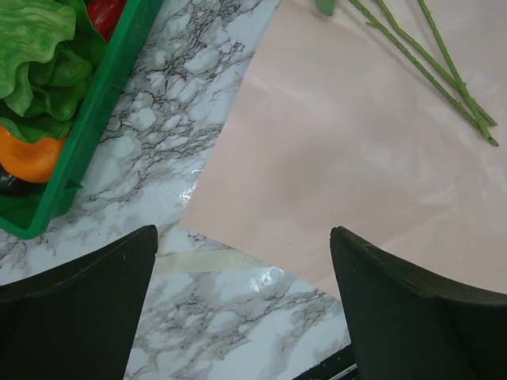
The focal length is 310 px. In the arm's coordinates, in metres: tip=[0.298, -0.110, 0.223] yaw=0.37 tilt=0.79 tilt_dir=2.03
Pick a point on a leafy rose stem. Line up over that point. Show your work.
Leafy rose stem: pixel (453, 82)
Going straight down, the gripper lands at: (266, 194)
Error right in the picture ≈ 0.195 m
Error up in the picture ≈ 0.118 m
Picture right, in the arm's axes = (cos(yaw), sin(yaw)) = (cos(0.37), sin(0.37)) = (0.932, 0.362)
Picture up, in the arm's axes = (-sin(yaw), cos(yaw)) = (-0.362, 0.932)
Move = error right * picture right + error up * picture up = 0.195 * (0.932, 0.362) + 0.118 * (-0.362, 0.932) = (0.139, 0.181) m
Goal = tip + move = (0.298, -0.110) + (0.139, 0.181) = (0.437, 0.071) m
Length of the move = sqrt(0.139^2 + 0.181^2) = 0.228 m
Lined up before the move (within 0.02 m)? 0.228 >= 0.02, so no
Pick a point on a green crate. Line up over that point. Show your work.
Green crate: pixel (25, 217)
Going straight down, the gripper lands at: (266, 194)
Error right in the picture ≈ -0.264 m
Error up in the picture ≈ -0.023 m
Picture right, in the arm's axes = (cos(yaw), sin(yaw)) = (cos(0.37), sin(0.37)) = (0.932, 0.362)
Picture up, in the arm's axes = (-sin(yaw), cos(yaw)) = (-0.362, 0.932)
Move = error right * picture right + error up * picture up = -0.264 * (0.932, 0.362) + (-0.023) * (-0.362, 0.932) = (-0.238, -0.117) m
Goal = tip + move = (0.298, -0.110) + (-0.238, -0.117) = (0.060, -0.227) m
Length of the move = sqrt((-0.238)^2 + (-0.117)^2) = 0.265 m
Lined up before the move (within 0.02 m)? 0.265 >= 0.02, so no
